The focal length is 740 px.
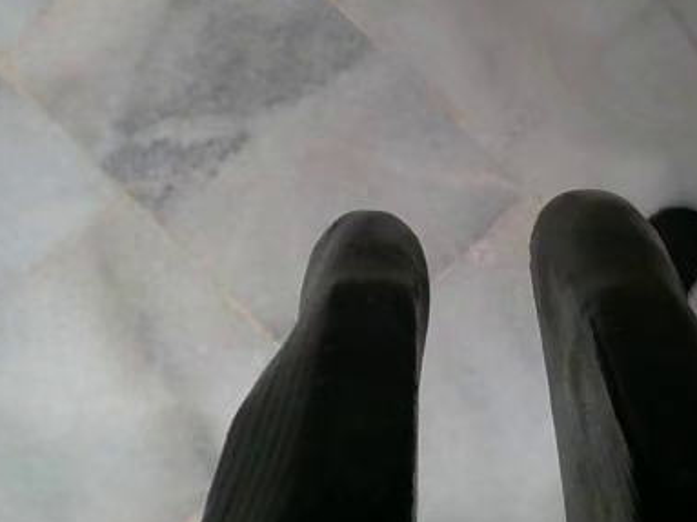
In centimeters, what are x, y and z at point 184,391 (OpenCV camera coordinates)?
(-14.5, 11.6, 70.0)

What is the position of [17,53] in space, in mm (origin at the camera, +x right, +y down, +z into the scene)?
(-295, -187, 681)

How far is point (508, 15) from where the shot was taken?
1.920ft

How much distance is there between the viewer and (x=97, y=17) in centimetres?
66.0

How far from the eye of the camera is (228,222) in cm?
66.8

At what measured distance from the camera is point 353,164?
635mm

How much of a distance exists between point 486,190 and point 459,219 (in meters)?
0.033

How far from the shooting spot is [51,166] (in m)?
0.694

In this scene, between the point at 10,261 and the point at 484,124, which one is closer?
the point at 484,124

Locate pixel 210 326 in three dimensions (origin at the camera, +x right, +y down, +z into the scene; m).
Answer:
(-0.121, 0.057, 0.686)

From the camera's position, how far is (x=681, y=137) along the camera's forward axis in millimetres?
570

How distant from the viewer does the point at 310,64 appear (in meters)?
0.626

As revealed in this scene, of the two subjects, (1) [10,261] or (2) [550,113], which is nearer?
(2) [550,113]

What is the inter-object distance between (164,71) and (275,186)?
13.9cm

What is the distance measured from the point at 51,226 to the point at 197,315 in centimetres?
15.7

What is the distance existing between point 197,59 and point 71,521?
444mm

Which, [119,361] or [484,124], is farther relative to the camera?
[119,361]

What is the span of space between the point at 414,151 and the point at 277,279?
0.165 metres

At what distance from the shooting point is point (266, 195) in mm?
657

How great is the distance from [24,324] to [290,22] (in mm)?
372

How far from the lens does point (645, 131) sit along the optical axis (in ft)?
1.888
